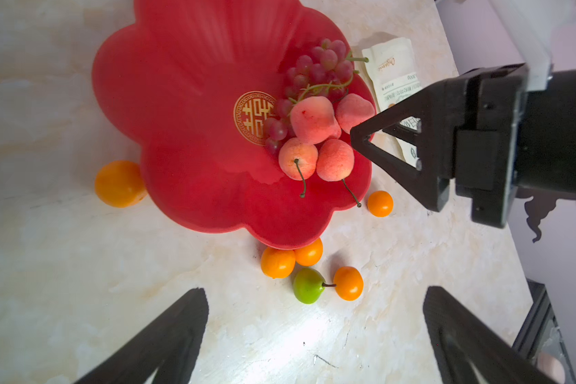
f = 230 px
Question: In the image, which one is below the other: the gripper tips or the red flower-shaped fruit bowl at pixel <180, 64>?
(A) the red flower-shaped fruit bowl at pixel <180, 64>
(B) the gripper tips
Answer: B

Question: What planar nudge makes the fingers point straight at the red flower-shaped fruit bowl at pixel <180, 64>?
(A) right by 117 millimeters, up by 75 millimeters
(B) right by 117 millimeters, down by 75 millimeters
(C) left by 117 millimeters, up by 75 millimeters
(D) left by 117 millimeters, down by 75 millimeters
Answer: C

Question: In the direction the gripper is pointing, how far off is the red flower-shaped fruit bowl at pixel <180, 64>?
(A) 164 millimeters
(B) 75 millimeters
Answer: A

